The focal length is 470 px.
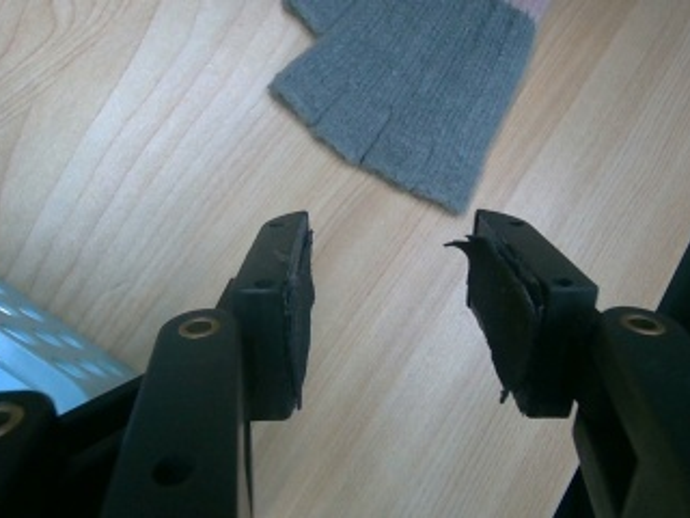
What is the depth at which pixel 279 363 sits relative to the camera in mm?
81

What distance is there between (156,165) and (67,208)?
0.117 feet

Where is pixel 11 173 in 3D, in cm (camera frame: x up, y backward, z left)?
(3.2, -17.8, 12.4)

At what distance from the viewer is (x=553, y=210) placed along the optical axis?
20.6 centimetres

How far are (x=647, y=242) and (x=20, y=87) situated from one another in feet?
0.90

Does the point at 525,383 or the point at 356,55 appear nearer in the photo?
the point at 525,383

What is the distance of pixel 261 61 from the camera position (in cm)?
19.9

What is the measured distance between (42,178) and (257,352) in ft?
0.48

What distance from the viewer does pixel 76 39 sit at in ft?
0.62

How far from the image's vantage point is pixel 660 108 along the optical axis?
225mm

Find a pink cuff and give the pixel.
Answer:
[531, 5]

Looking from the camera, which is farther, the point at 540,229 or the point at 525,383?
the point at 540,229

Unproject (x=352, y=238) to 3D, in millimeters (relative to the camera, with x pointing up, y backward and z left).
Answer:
(8, -191, -3)

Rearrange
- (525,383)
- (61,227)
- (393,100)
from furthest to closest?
(393,100) → (61,227) → (525,383)

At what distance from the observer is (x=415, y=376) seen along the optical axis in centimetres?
18.5

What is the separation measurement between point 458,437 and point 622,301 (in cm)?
9.6

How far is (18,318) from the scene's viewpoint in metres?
0.13

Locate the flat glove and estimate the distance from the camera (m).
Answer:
(430, 100), 0.202 m

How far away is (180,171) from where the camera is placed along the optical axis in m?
0.19
